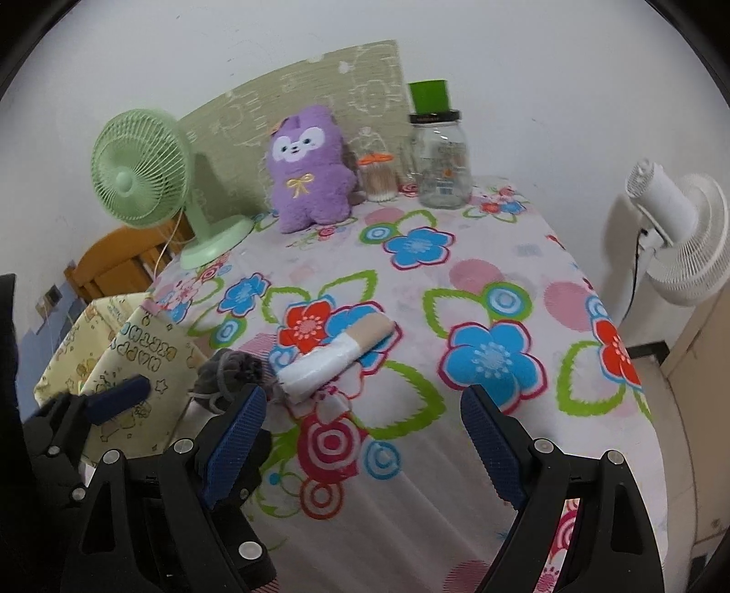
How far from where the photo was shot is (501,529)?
10.4 cm

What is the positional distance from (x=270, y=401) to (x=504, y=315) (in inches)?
7.87

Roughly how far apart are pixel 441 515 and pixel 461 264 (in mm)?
229

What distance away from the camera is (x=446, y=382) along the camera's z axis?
0.603 ft

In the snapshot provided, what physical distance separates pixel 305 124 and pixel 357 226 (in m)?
0.21

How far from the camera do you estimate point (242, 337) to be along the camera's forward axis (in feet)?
0.88

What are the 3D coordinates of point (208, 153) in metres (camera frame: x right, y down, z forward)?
(-0.332, -0.341, 0.464)

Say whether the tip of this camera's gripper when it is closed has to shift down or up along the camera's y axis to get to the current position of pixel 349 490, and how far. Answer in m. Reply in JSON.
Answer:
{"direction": "down", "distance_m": 0.069}

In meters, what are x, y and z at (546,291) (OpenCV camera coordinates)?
(0.169, -0.020, 0.219)

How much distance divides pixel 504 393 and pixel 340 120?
487mm

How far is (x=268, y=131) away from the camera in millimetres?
434

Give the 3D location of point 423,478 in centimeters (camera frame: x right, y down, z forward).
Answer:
(3.5, 9.6, 14.0)

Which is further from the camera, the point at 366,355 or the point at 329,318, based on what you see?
the point at 329,318

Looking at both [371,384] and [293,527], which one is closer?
[293,527]

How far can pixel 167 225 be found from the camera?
1.794 feet

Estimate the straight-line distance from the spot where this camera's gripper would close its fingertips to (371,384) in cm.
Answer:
7.0

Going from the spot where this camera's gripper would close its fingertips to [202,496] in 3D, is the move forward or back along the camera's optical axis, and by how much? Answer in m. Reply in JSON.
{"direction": "back", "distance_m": 0.077}

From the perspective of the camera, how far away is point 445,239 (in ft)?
1.03

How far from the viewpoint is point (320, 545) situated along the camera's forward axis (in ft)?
0.39

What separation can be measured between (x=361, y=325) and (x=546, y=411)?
15.1 cm

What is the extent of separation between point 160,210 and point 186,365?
297 mm

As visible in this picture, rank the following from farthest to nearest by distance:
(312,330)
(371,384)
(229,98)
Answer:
(229,98) > (312,330) > (371,384)

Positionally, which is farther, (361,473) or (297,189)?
(297,189)

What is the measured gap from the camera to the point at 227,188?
0.52 meters

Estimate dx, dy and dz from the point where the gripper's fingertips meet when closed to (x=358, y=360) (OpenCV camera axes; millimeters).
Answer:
(-5, 0, 88)

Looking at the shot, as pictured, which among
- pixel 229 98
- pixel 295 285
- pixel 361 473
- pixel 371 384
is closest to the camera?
pixel 361 473

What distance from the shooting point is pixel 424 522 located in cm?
12.0
